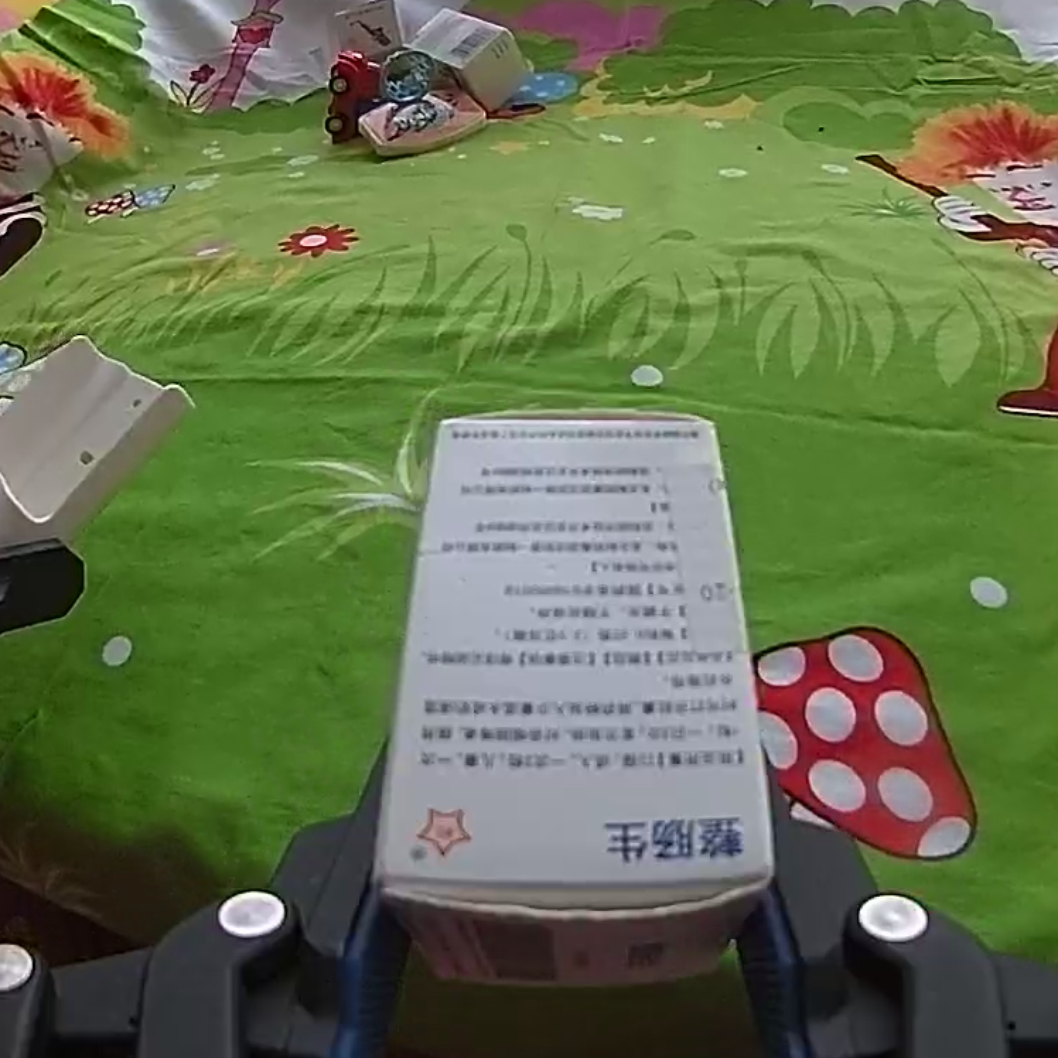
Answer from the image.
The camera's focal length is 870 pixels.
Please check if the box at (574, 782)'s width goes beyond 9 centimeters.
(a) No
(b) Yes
(a)
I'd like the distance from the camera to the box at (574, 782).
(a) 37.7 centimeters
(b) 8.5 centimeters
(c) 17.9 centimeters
(b)
